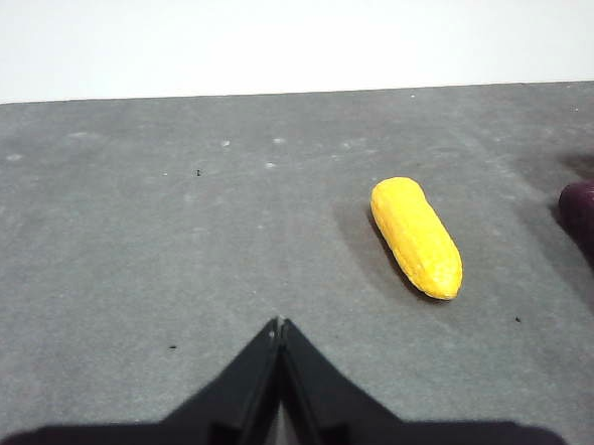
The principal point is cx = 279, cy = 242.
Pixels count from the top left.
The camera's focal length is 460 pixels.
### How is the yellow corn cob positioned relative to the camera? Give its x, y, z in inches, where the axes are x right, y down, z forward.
(3.7, -0.1, 12.3)

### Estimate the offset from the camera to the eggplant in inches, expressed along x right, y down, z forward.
(9.4, -1.4, 14.4)

